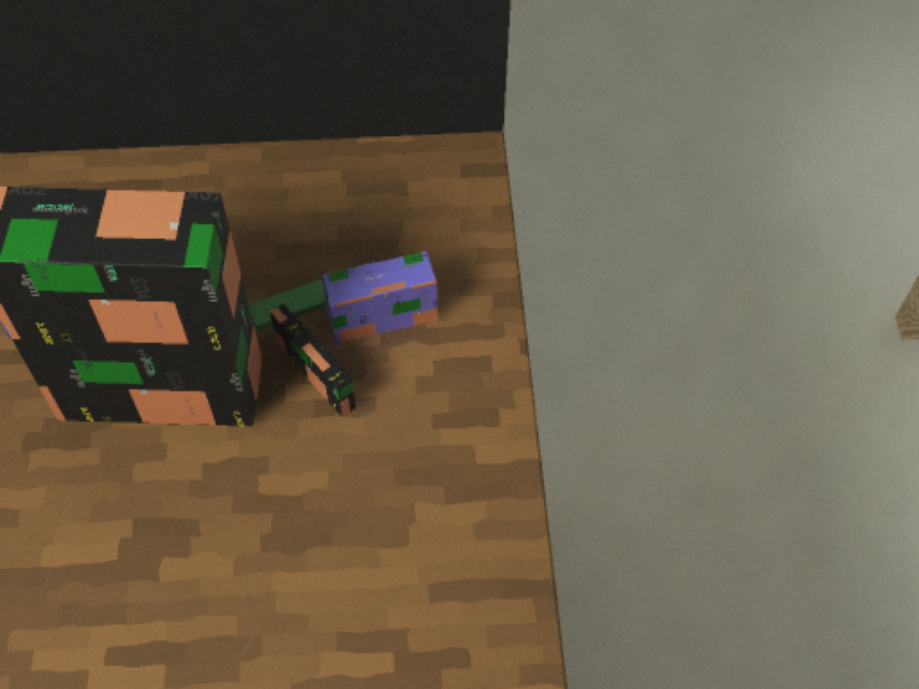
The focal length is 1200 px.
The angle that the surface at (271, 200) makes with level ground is 0 degrees.
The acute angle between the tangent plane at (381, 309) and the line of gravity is 0 degrees.
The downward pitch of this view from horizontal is 57 degrees.
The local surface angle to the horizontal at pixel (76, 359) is 90 degrees.
